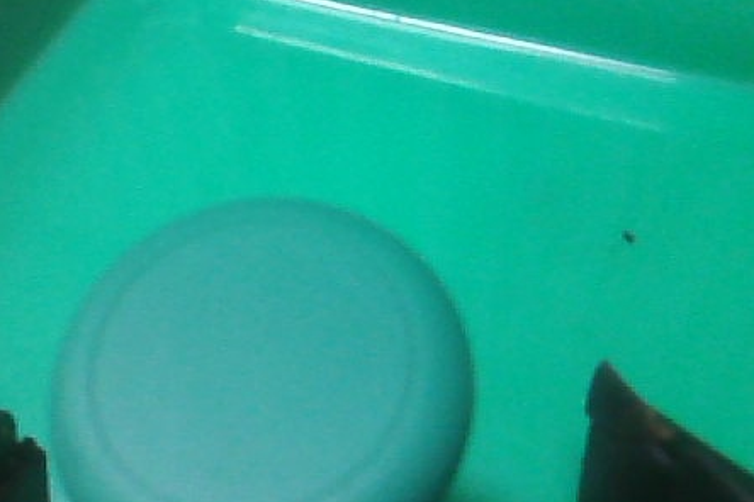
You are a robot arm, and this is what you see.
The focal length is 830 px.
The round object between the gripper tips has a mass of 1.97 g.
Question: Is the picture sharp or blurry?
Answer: somewhat blurry and grainy

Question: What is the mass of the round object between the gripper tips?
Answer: 1.97 g

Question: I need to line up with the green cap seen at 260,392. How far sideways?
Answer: left by 5 mm

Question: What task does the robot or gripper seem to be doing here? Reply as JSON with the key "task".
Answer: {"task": "picking up or placing a round object on a green surface"}

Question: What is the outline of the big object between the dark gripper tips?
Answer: round, like a disc

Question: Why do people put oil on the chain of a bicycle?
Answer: Oil reduces friction and wear and helps keep the chain from rusting.

